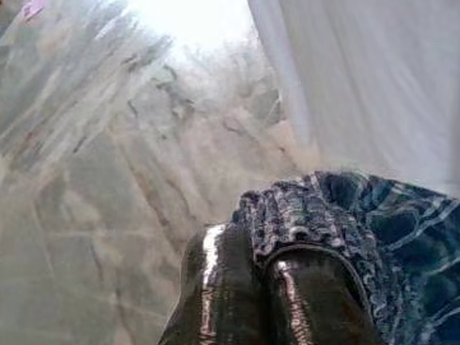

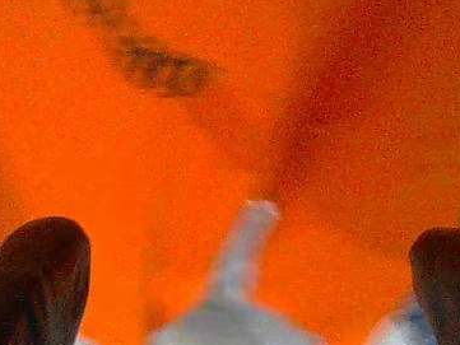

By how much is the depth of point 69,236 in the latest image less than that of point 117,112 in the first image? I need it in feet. 4.4 feet
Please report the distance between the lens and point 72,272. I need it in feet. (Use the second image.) ~0.3 feet
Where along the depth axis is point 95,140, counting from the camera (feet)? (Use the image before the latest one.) ~4.6 feet
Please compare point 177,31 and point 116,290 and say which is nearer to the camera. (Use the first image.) Point 116,290
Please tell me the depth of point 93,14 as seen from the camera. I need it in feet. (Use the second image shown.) ~0.7 feet
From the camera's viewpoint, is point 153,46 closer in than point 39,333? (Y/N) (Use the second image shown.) N
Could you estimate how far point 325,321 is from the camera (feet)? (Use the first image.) ~0.2 feet
